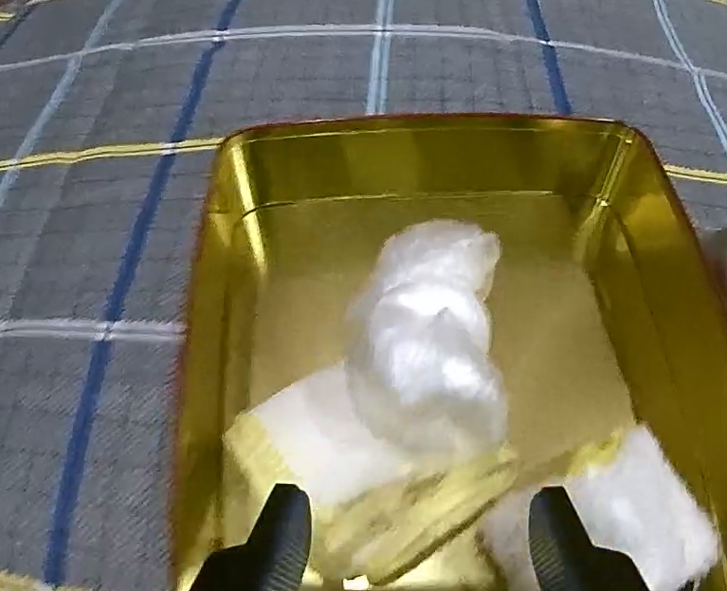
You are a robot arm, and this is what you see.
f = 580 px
> Point x=621, y=64 is how far from the camera? [mm]
Looks like 323 mm.
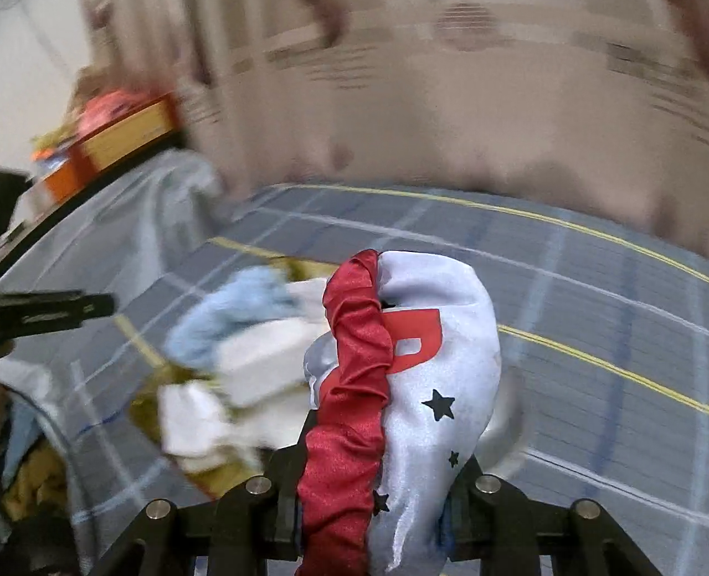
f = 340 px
> Point x=469, y=438 is how far from the camera? [mm]
Looks like 83 mm.
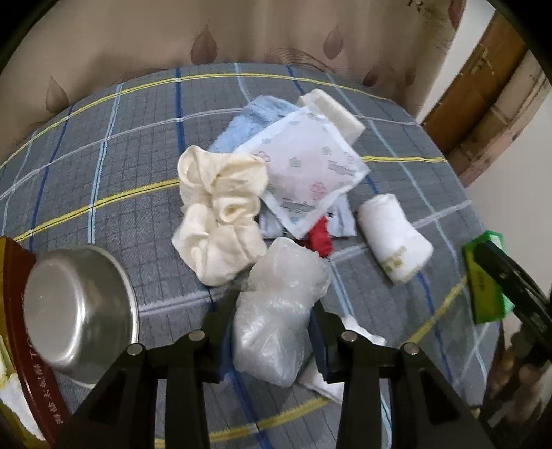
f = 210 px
> Point x=147, y=279 is how far from the camera? [mm]
Looks like 141 mm.
